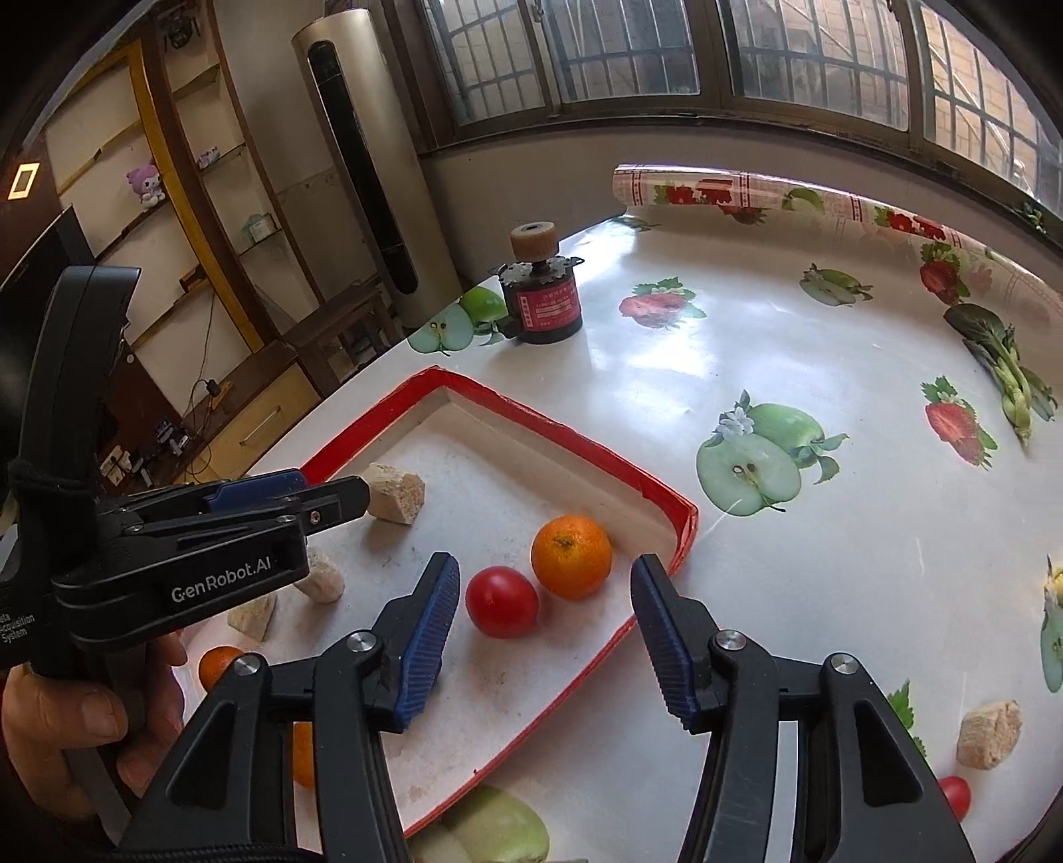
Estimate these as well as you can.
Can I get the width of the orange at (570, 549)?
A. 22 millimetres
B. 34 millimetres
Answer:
B
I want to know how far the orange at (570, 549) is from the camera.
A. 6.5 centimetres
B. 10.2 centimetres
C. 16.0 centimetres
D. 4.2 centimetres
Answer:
C
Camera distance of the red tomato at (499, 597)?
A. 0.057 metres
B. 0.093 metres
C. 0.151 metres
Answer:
C
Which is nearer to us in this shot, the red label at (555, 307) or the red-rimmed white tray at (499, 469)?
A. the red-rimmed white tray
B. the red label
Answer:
A
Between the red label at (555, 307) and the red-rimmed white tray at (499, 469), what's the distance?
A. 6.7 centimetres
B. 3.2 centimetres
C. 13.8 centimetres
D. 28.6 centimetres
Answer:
C
